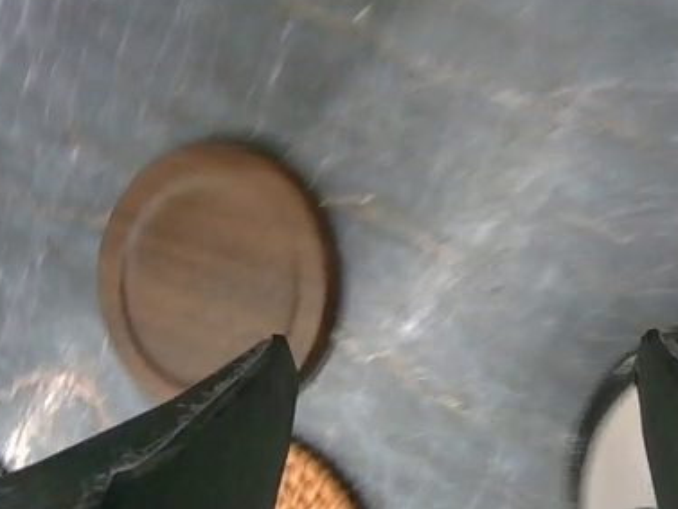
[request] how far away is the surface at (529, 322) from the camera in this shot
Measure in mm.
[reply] 213 mm
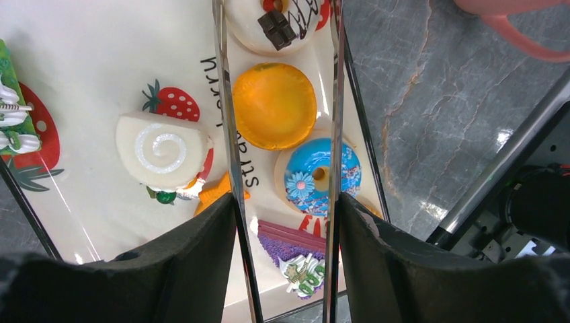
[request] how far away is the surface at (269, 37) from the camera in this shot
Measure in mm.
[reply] 192 mm
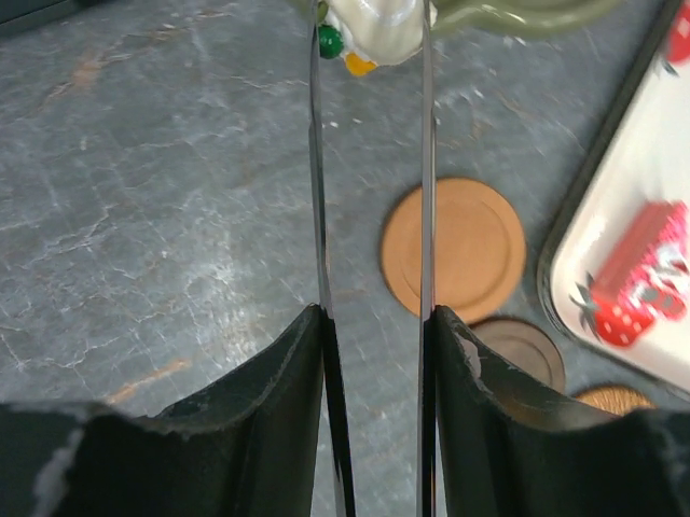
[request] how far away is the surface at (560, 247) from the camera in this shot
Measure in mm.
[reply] 272 mm
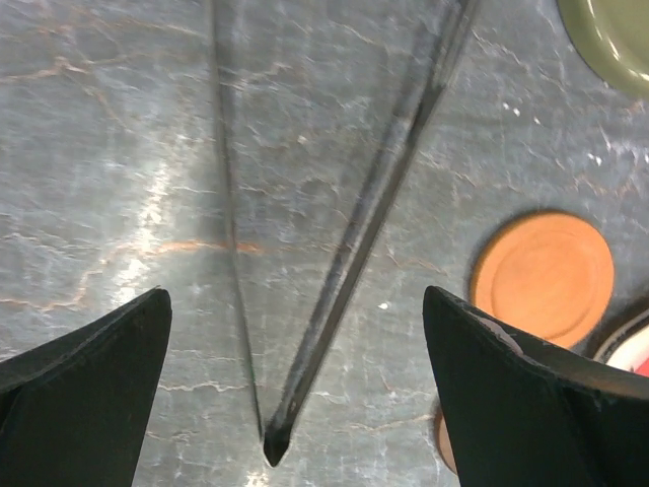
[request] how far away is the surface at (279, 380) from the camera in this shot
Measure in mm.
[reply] 258 mm
